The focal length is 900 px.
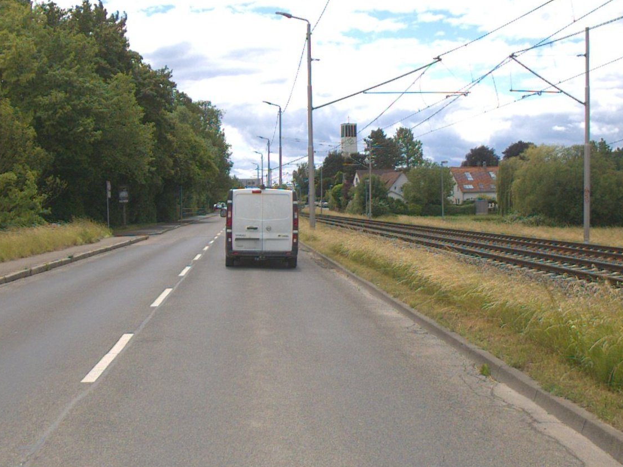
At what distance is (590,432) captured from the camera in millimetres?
6496

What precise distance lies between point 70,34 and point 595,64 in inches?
1276

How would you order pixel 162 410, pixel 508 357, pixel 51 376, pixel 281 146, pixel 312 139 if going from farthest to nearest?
pixel 281 146 → pixel 312 139 → pixel 508 357 → pixel 51 376 → pixel 162 410

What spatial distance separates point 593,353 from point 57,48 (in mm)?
49816

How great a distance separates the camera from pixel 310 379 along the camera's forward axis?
27.1ft

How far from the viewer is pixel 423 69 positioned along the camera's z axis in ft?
123

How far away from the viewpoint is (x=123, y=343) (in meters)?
10.0

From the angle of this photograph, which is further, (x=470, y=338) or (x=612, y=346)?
(x=470, y=338)

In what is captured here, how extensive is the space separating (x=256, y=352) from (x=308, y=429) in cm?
326

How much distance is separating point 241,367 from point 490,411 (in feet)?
8.63

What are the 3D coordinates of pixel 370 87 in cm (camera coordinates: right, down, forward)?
(242, -572, 3724)

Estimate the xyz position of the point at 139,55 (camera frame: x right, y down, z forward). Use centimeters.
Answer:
(-1241, -1222, 6421)

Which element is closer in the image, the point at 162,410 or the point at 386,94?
the point at 162,410

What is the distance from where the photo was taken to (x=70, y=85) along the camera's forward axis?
174 feet

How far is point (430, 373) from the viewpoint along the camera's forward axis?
27.8 ft

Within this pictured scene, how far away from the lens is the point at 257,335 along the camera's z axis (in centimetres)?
1074

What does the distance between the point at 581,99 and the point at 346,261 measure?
63.1 ft

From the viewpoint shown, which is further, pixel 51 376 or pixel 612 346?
pixel 51 376

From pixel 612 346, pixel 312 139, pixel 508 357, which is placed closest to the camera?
pixel 612 346

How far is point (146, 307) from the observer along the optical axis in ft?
44.1

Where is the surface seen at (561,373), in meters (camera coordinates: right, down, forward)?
(2.11, 1.13, 7.79)

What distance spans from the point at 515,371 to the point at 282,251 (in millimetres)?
13993

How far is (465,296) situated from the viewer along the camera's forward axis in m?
11.7
